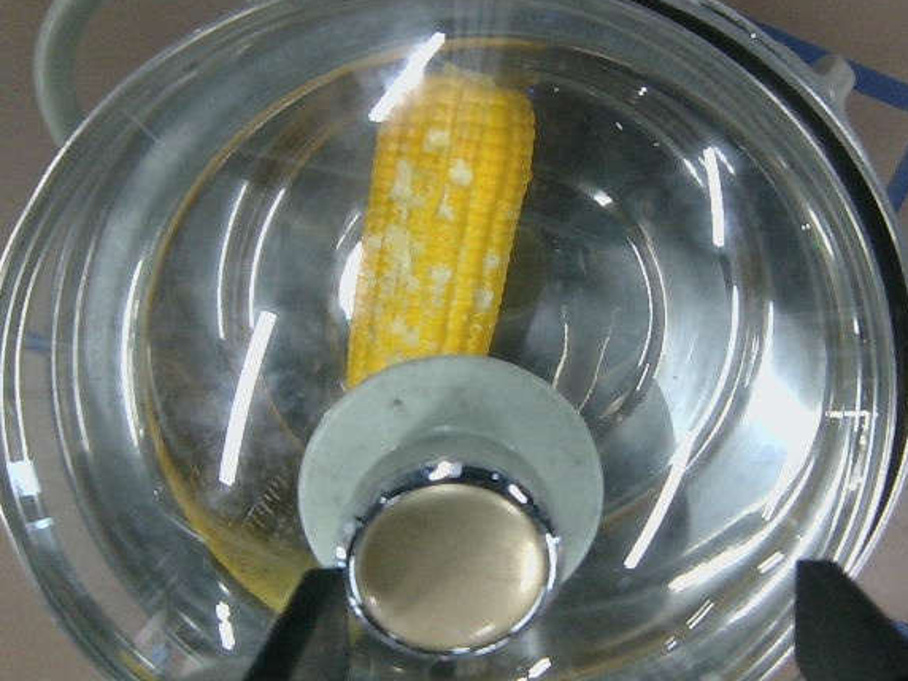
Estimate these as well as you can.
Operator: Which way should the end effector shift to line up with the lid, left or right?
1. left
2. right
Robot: 2
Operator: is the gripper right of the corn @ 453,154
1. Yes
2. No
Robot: 1
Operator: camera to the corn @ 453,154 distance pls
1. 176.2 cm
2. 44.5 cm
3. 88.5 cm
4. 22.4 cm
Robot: 4
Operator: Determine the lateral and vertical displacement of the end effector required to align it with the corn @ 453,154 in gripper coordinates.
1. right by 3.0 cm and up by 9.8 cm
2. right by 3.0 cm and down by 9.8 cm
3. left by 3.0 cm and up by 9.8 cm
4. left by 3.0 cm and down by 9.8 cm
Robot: 3
